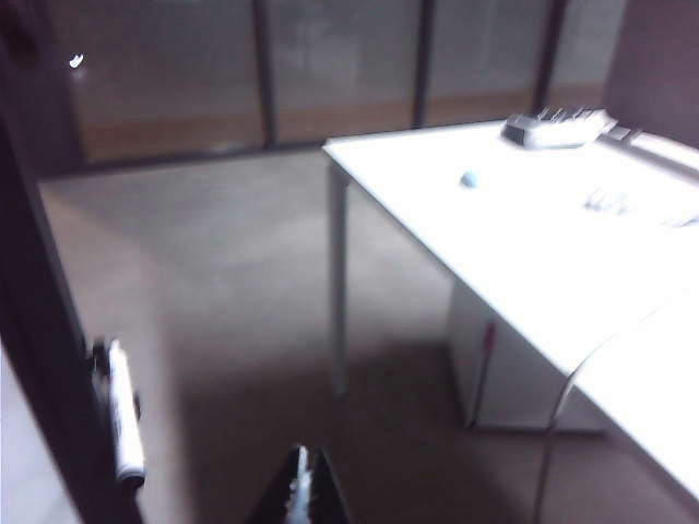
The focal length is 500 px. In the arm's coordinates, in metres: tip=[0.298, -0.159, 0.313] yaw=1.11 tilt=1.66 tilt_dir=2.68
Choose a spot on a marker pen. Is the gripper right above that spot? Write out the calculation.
Marker pen: at (122, 421)
Going straight down, the gripper lands: below the picture
Gap right in the picture: about -0.141 m
Gap up in the picture: about 0.165 m
Picture right, in the arm's axes = (cos(yaw), sin(yaw)) = (cos(1.11), sin(1.11)) = (0.445, 0.896)
Picture up, in the arm's axes = (-sin(yaw), cos(yaw)) = (-0.896, 0.445)
Move = gap right * picture right + gap up * picture up = -0.141 * (0.445, 0.896) + 0.165 * (-0.896, 0.445) = (-0.211, -0.053) m
Target = tip + move = (0.298, -0.159) + (-0.211, -0.053) = (0.087, -0.212) m
Distance to move = sqrt((-0.211)^2 + (-0.053)^2) = 0.218 m
Lined up (within 0.02 m)? 0.218 >= 0.02, so no
